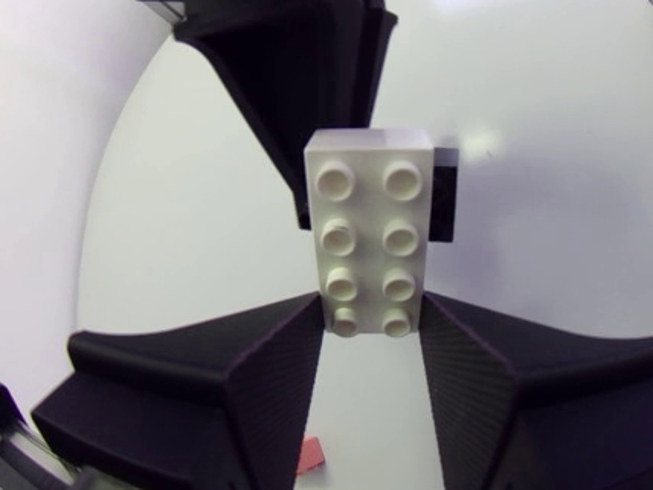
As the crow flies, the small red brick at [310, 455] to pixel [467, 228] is 7.1 in.
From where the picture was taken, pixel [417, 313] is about 4.1 in away.
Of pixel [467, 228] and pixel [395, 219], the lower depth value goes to pixel [395, 219].
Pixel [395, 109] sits 9.5 in from the camera.
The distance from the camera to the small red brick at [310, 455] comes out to 8.0 in.
